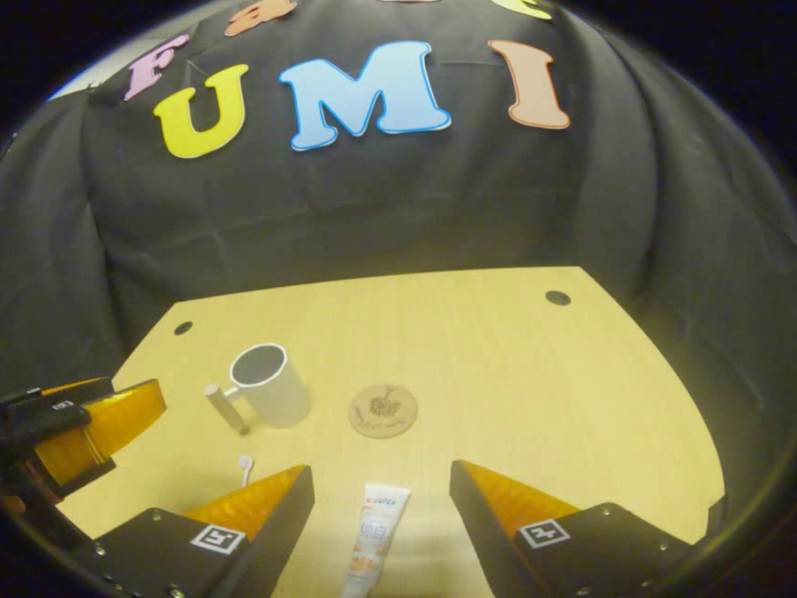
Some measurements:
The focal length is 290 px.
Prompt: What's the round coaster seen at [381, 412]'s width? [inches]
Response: The round coaster seen at [381, 412]: about 3.7 in.

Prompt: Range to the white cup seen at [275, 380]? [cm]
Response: Approximately 32.4 cm.

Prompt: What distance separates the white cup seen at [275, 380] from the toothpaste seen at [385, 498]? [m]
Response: Straight line: 0.198 m.

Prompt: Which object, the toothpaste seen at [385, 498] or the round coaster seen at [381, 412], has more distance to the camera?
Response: That would be the round coaster.

